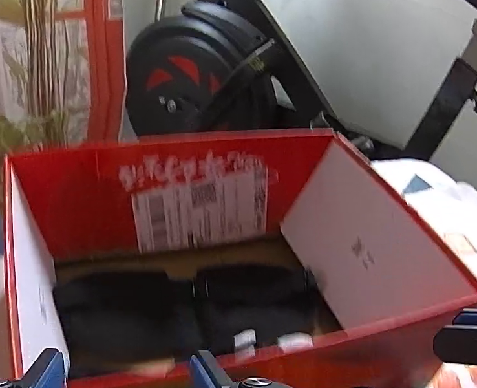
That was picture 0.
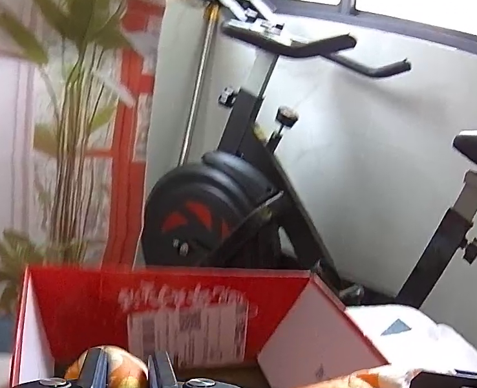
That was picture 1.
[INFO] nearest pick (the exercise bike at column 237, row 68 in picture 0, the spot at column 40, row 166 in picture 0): The spot at column 40, row 166 in picture 0
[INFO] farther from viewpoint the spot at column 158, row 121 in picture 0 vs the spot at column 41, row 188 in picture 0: The spot at column 158, row 121 in picture 0
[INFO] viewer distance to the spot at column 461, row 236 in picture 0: 21.3 inches
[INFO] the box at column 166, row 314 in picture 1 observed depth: 17.2 inches
